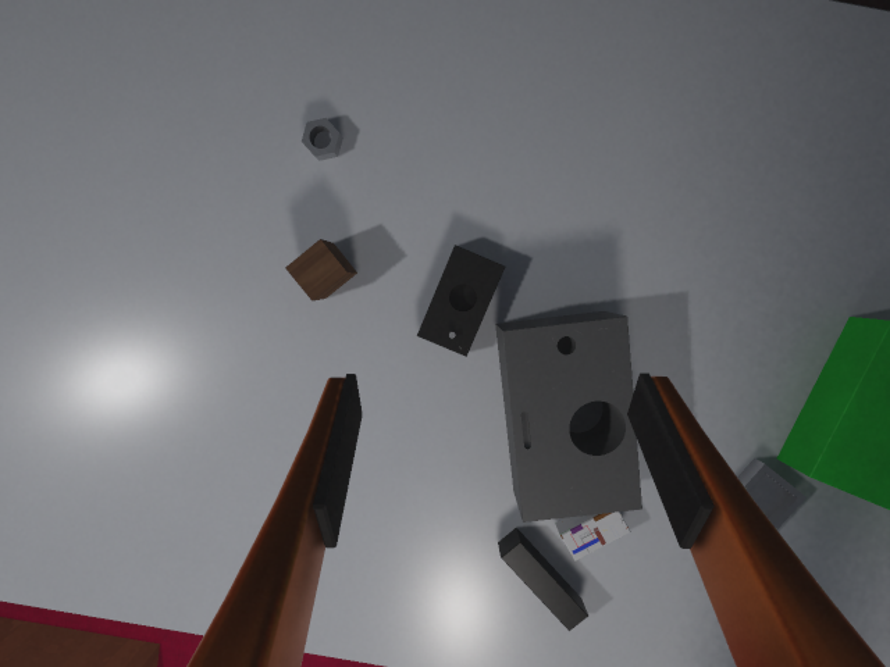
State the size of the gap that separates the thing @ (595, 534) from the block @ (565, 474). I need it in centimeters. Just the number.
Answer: 1.2
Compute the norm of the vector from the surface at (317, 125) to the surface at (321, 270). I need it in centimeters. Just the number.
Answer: 11.1
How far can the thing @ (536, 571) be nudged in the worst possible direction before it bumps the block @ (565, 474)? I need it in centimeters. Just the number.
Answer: 3.1
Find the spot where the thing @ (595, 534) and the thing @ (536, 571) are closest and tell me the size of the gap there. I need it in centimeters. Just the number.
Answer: 2.1
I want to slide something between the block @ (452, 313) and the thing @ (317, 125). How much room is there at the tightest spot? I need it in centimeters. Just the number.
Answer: 11.4
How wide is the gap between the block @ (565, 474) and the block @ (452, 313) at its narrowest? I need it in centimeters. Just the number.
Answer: 1.3
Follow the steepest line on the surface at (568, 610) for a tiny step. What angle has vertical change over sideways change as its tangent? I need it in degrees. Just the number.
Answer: 0
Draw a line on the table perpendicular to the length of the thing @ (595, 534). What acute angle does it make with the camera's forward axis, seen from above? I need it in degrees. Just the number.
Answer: 30
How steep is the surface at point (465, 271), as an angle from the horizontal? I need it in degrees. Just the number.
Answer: 0
